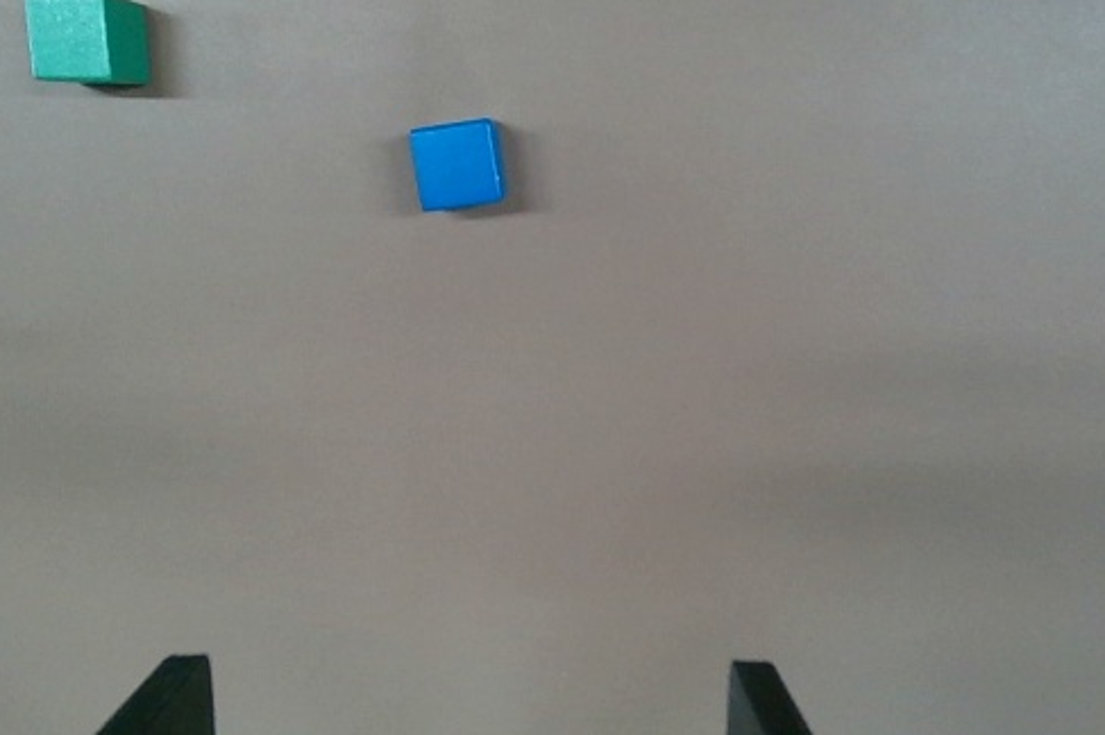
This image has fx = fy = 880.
If a push sent the green cube at (87, 35) sliding toward the blue cube at (454, 155), which direction would it head from the camera's viewpoint, right or left? Return JSON. Answer: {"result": "right"}
Putting the blue cube at (454, 155) into the spot the green cube at (87, 35) currently occupies means moving it which way in the image, left or right? Return JSON. Answer: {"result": "left"}
